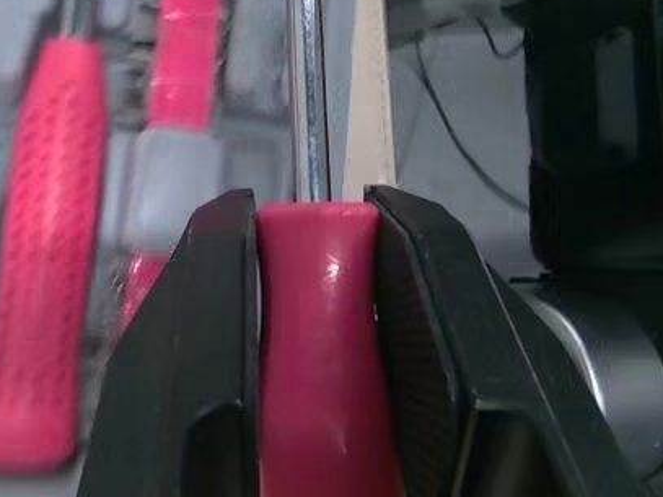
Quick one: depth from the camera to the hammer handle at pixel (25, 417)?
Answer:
Roughly 14.1 cm from the viewpoint.
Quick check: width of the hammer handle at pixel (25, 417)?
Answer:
Approximately 2.1 cm.
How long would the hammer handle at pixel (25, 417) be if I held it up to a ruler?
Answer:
It's about 10.0 cm long.
